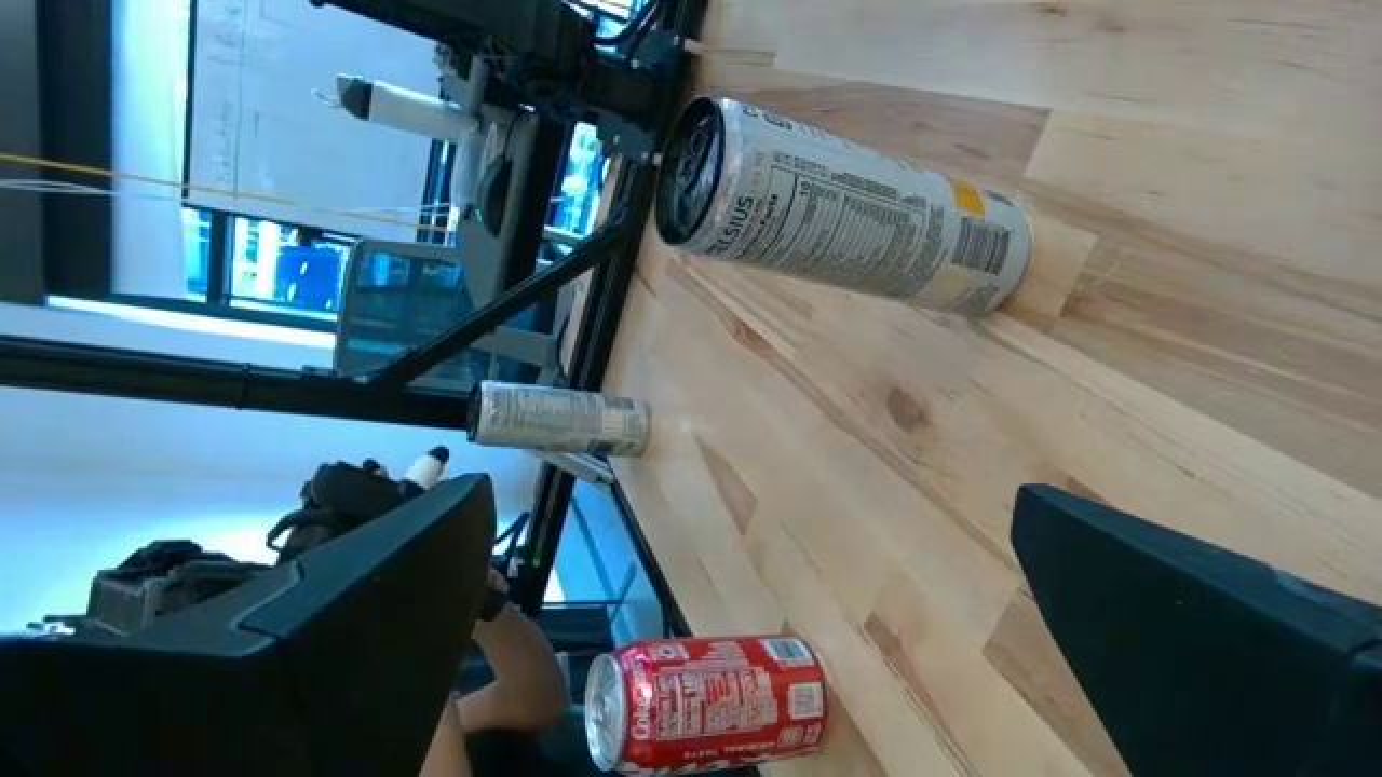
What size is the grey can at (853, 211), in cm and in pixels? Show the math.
Physical span ≈ 16.3 cm
Opposite edges: (661, 163), (1028, 255)
Span in the image = √((1028 − 661)² + (255 − 163)²) = 378 px
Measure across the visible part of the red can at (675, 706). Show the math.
Physical span ≈ 12.9 cm
Opposite edges: (585, 710), (824, 701)
Span in the image = √((824 − 585)² + (710 − 701)²) = 239 px
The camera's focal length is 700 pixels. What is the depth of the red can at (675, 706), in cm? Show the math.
Distance from the camera = focal length × physical span / span in the image = 700 × 12.9 / 239 = 37.8 cm
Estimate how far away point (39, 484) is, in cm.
268.6
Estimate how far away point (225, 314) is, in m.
2.990
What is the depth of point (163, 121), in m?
2.553
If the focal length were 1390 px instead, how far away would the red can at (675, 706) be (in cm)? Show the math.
Distance from the camera = focal length × physical span / span in the image = 1390 × 12.9 / 239 = 75.0 cm
